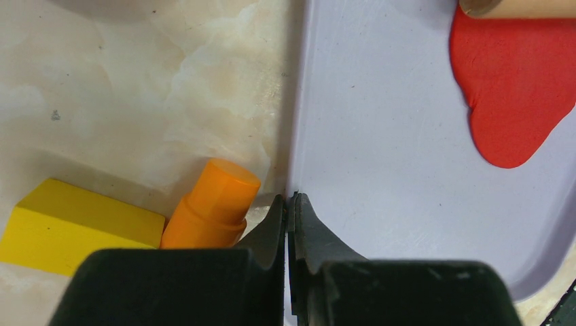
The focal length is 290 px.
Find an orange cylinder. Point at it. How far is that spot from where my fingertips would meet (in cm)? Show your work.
Where the fingertips would meet: at (292, 201), depth ≈ 14.9 cm
Orange cylinder: at (206, 224), depth ≈ 11.8 cm
Ahead = object depth - fingertip depth = 11.8 - 14.9 = -3.1 cm
Right of the fingertips ≈ -3.5 cm
Down from the fingertips ≈ 0.5 cm
Total distance = sqrt(ahead^2 + right^2 + down^2) = sqrt((-3.1)^2 + (-3.5)^2 + 0.5^2) = 4.7 cm
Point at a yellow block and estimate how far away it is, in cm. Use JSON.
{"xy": [68, 222], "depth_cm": 10.7}
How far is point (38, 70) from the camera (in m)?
0.11
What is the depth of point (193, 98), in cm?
12.7
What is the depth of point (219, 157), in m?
0.14
